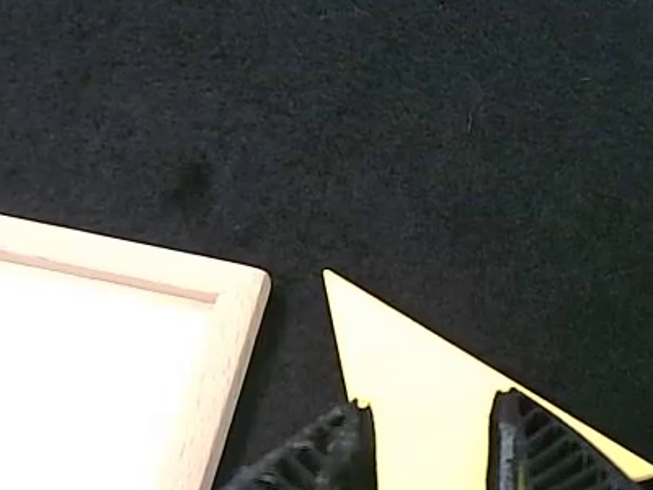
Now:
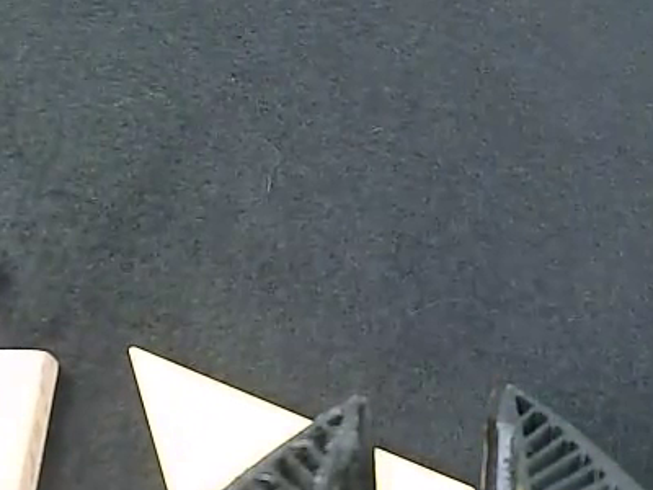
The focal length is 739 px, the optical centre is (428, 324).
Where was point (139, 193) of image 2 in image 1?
[339, 113]
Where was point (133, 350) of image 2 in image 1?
[327, 273]
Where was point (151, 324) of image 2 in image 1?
[340, 248]
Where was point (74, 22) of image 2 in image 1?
out of view
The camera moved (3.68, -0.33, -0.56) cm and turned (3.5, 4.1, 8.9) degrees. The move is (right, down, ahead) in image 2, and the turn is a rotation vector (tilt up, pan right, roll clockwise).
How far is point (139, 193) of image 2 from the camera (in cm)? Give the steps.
Match in image 1: (339, 113)
Lens distortion: small
Without the rotation = (339, 113) rotated by (-3.5, -4.1, -8.9) degrees = (259, 179)
Parallax in x = 259 - 139 = 120 px
Pixels from centre = 259 - 428 = -169 px
Depth = (focal length × move right - pixels from centre × move ahead) / parallax = (739 × 3.68 - (-169) × (-0.56)) / 120 = (2719.52 - 94.64) / 120 = 2624.88 / 120 = 21.9 cm
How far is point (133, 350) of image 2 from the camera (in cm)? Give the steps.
Match in image 1: (327, 273)
Lens distortion: small
Without the rotation = (327, 273) rotated by (-3.5, -4.1, -8.9) degrees = (270, 338)
Parallax in x = 270 - 133 = 137 px
Pixels from centre = 270 - 428 = -158 px
Depth = (focal length × move right - pixels from centre × move ahead) / parallax = (739 × 3.68 - (-158) × (-0.56)) / 137 = (2719.52 - 88.48) / 137 = 2631.04 / 137 = 19.2 cm
